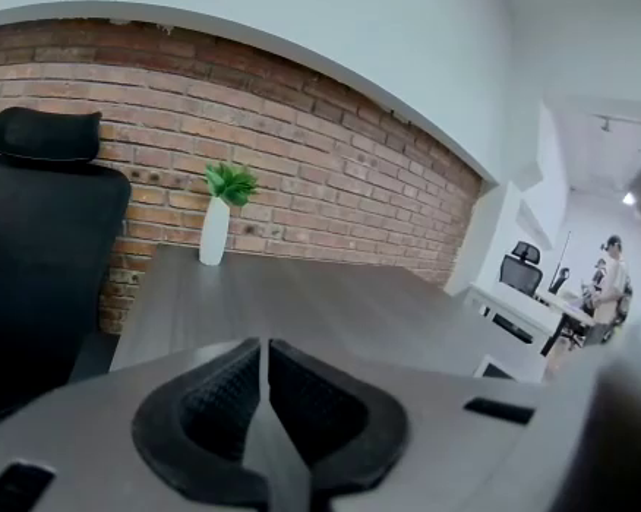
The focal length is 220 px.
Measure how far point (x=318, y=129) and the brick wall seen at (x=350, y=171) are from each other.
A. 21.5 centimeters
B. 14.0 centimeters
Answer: A.
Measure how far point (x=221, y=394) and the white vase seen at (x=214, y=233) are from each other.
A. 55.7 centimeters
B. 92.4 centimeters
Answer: A.
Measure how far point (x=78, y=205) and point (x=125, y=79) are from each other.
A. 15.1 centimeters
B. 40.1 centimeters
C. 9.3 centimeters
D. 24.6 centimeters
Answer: B.
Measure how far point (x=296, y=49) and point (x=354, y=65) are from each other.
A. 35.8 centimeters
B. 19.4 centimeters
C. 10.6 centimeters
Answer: B.
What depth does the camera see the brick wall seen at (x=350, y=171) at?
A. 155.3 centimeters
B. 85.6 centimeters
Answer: B.
